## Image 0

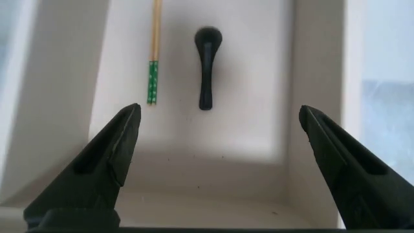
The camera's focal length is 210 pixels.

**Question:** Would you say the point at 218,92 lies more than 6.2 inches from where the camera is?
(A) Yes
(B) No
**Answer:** A

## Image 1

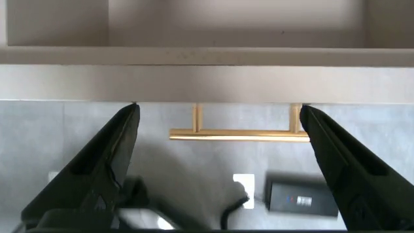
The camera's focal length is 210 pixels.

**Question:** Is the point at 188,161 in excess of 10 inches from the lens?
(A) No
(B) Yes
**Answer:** B

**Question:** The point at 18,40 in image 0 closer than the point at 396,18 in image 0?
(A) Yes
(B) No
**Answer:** A

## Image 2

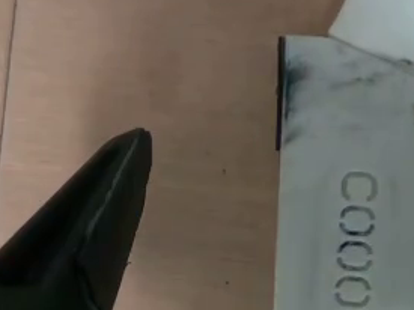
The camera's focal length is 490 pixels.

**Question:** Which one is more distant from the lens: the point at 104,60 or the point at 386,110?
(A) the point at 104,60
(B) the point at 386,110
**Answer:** A

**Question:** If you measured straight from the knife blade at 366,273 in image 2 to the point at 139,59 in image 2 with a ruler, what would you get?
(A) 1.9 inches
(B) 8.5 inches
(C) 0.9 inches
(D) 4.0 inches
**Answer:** D

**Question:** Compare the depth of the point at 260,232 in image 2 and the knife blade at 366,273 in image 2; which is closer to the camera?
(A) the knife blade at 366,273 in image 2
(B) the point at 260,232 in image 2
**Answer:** A

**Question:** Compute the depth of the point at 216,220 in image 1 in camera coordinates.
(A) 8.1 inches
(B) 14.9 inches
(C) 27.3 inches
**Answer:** C

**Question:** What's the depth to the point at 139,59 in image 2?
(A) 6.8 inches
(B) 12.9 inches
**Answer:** A

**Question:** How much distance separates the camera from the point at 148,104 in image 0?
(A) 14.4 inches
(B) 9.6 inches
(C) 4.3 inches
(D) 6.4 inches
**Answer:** A

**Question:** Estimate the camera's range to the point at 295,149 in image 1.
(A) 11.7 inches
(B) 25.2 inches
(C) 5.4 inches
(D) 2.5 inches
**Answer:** B

